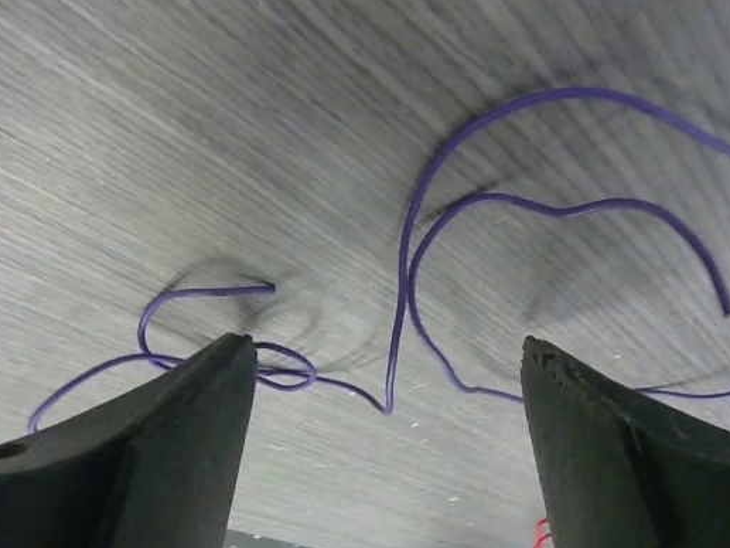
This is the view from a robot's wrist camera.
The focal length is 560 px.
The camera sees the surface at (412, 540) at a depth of thirty-four centimetres.
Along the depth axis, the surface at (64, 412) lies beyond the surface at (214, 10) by eleven centimetres.
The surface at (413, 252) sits thirteen centimetres from the camera.
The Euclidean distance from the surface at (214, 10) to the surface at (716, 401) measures twenty centimetres.
